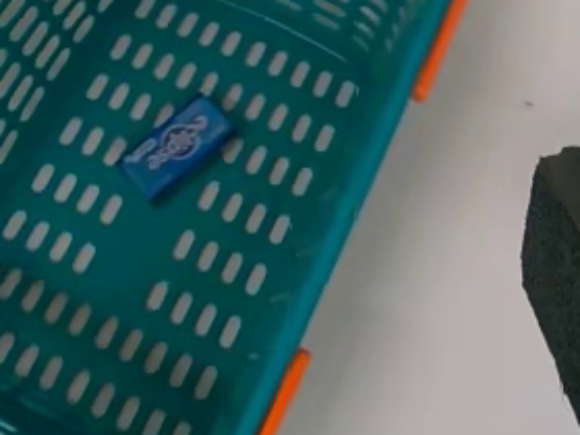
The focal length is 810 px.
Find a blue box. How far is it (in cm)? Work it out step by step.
Position in the image: (181, 146)
Endpoints: (137, 183), (221, 112)
Apparent span = √((221 − 137)² + (183 − 112)²) = 110 px
True span ≈ 7.4 cm
Depth = focal length × true span / apparent span = 810 × 7.4 / 110 = 54.5 cm
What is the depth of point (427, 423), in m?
0.376
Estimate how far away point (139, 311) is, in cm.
53.0
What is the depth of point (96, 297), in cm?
53.3
